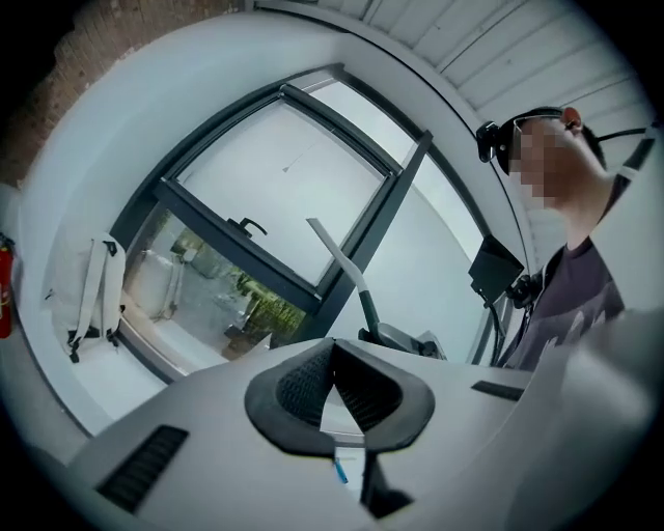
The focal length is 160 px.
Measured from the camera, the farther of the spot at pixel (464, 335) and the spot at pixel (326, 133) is the spot at pixel (464, 335).
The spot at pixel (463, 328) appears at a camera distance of 105.5 centimetres.
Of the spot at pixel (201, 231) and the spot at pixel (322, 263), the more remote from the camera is the spot at pixel (322, 263).
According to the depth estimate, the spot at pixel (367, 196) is 81.0 centimetres from the camera.
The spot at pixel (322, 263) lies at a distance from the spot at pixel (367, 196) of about 45.3 centimetres.
